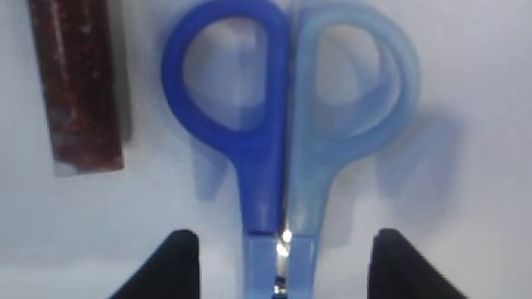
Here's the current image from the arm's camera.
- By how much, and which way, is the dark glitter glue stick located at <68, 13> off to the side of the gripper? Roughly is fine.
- left: 4 cm
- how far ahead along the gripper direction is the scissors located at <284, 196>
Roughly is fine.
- about 1 cm
